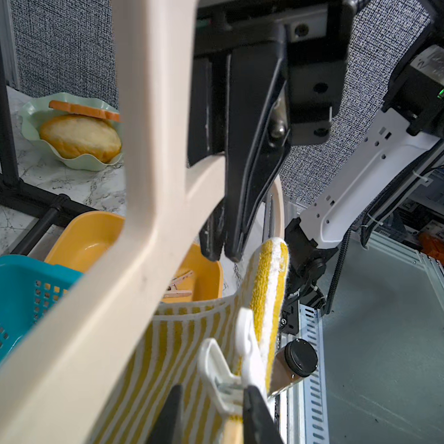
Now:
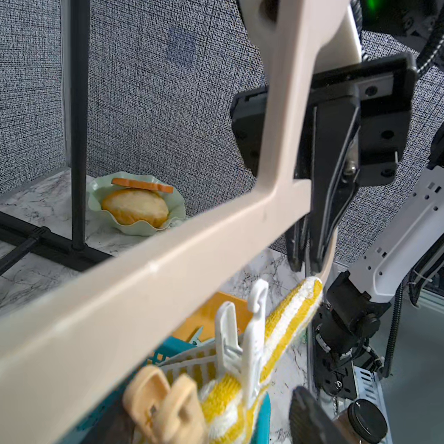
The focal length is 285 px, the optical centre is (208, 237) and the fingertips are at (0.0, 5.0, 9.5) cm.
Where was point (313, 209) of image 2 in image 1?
[228, 193]
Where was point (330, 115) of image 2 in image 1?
[248, 67]
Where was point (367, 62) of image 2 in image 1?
out of view
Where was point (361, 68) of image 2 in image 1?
out of view
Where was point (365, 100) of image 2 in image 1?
[295, 43]
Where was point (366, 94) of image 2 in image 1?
[296, 34]
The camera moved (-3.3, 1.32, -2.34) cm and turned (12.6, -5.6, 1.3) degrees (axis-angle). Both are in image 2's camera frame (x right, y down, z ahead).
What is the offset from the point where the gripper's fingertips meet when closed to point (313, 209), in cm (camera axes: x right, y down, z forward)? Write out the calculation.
Same point in image 1: (228, 193)
Lens distortion: small
With the camera's turn undone = (228, 193) rotated by (-12.6, 5.6, -1.3) degrees = (256, 255)
Disparity in x = 256 - 313 = -57 px
Pixels from centre = 256 - 208 = 48 px
Depth = (focal length * move right - pixels from centre * move ahead) / disparity = (285 * (-3.3) - 48 * (-2.34)) / (-57) = (-940.5 - (-112.32)) / (-57) = -828.18 / (-57) = 14.5 cm
Right of the camera = (x - centre x) * depth / focal length = (313 - 208) * 14.5 / 285 = 5.3 cm
Down from the camera = (y - centre y) * depth / focal length = (209 - 237) * 14.5 / 285 = -1.4 cm
Offset = (right, down, depth) - fingertips = (5.3, -1.4, 14.5) - (0.0, 5.0, 9.5) = (5.3, -6.4, 5.0) cm
Would the fingertips close on that exact spot? no
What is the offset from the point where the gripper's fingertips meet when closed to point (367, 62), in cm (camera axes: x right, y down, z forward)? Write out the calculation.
Same point in image 1: out of view, so can't triangulate
Depth by eye ≈ 15.1 cm
Right of the camera ≈ 8.4 cm
Down from the camera ≈ -8.8 cm
Offset = (right, down, depth) - fingertips = (8.4, -8.8, 15.1) - (0.0, 5.0, 9.5) = (8.4, -13.8, 5.6) cm
Would the fingertips close on that exact spot? no
